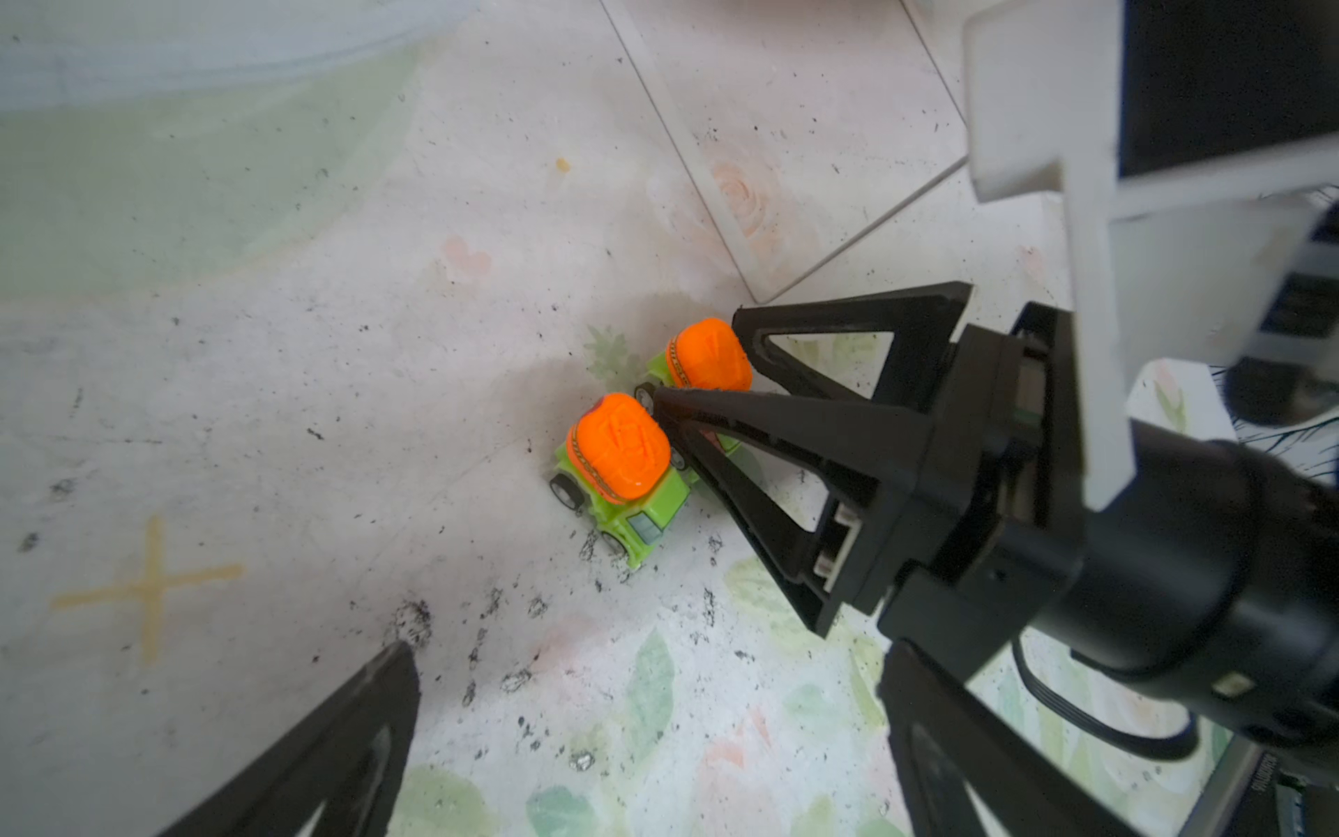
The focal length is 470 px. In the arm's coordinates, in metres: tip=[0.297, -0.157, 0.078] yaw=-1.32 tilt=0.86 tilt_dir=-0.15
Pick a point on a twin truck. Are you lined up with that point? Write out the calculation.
Twin truck: pixel (616, 457)
Where the gripper would land if it went straight down: (563, 633)
Error right in the picture: about 0.003 m
Error up in the picture: about 0.048 m
Picture right, in the arm's axes = (cos(yaw), sin(yaw)) = (cos(-1.32), sin(-1.32)) = (0.248, -0.969)
Picture up, in the arm's axes = (-sin(yaw), cos(yaw)) = (0.969, 0.248)
Move = error right * picture right + error up * picture up = 0.003 * (0.248, -0.969) + 0.048 * (0.969, 0.248) = (0.047, 0.009) m
New position = tip + move = (0.297, -0.157) + (0.047, 0.009) = (0.344, -0.148) m
Distance to move = sqrt(0.047^2 + 0.009^2) = 0.048 m
Lined up (within 0.02 m)? 0.048 >= 0.02, so no
